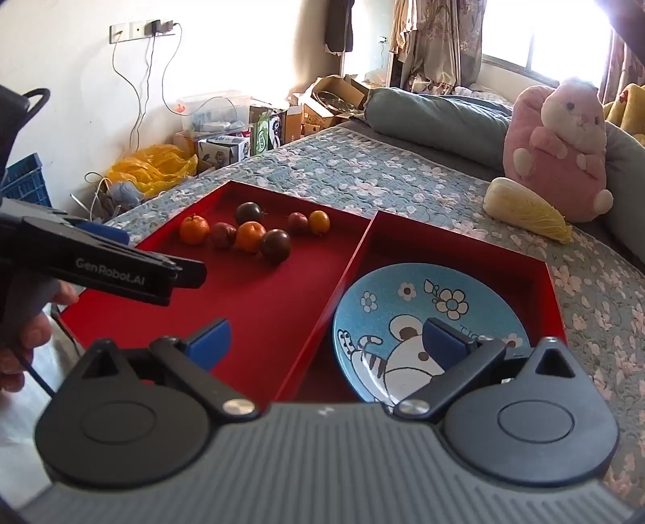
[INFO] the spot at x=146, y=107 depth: 1090 mm
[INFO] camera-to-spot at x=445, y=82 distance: 1904 mm
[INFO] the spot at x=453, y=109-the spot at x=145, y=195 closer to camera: the spot at x=453, y=109
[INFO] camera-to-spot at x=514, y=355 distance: 75 mm
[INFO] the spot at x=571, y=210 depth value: 519 mm
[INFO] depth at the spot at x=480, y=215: 523 mm
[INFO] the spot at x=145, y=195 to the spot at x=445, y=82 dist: 2124 mm
